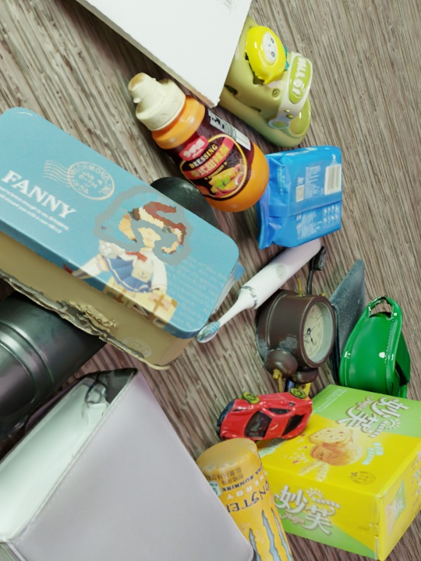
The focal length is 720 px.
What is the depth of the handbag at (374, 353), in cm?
89.2
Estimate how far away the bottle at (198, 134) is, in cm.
59.9
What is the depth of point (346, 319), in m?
0.87
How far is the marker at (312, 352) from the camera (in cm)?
81.8
